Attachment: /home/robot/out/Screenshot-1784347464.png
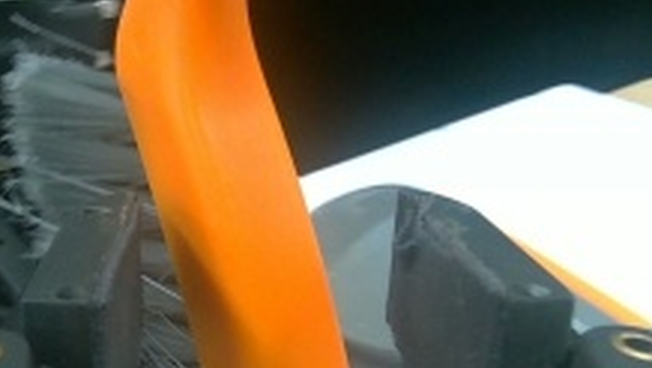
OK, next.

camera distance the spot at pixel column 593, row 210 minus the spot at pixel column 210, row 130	350 mm.
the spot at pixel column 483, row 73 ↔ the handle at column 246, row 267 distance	1107 mm.
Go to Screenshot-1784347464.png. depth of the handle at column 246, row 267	82 mm.
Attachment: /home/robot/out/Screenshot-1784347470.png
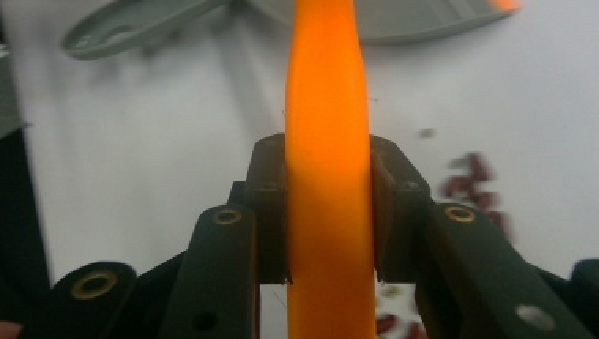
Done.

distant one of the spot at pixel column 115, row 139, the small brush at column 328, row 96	The spot at pixel column 115, row 139.
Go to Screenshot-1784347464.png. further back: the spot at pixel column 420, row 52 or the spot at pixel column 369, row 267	The spot at pixel column 420, row 52.
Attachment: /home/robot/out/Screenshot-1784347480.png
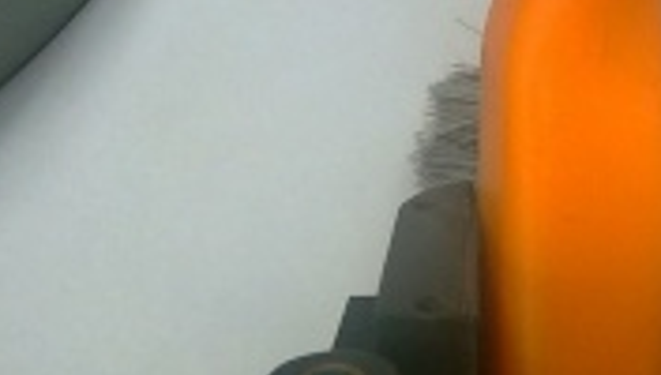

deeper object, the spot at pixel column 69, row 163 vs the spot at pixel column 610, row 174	The spot at pixel column 69, row 163.
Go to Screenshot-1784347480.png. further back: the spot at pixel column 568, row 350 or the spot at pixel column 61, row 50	The spot at pixel column 61, row 50.
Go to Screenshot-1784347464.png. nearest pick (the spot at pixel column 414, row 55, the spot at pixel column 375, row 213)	The spot at pixel column 375, row 213.
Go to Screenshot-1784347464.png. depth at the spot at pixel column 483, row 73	1141 mm.
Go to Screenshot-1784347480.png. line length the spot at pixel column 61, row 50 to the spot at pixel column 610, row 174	183 mm.
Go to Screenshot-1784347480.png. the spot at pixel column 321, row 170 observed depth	176 mm.
